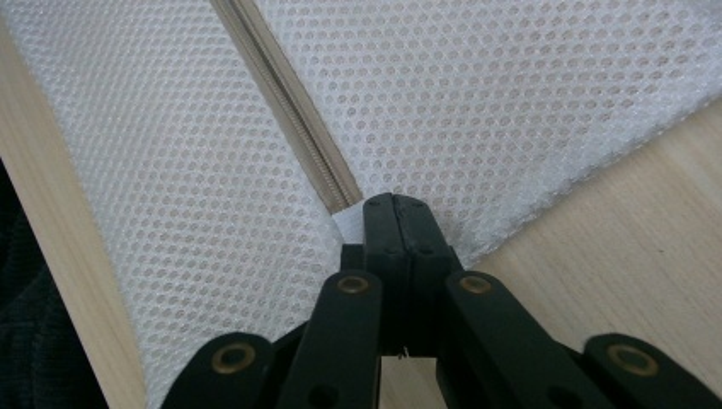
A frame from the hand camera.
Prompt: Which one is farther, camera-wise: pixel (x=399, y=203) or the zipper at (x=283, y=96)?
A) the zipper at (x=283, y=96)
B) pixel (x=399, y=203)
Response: A

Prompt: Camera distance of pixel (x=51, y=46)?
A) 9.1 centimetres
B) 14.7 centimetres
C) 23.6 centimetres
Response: B

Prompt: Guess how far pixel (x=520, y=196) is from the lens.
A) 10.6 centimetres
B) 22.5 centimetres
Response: A

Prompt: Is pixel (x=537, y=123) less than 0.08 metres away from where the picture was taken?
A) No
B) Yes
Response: A

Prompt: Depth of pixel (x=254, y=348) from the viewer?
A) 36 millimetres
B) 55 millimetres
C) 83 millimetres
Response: B

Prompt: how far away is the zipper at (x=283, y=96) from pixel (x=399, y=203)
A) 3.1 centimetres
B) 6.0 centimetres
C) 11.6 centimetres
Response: B

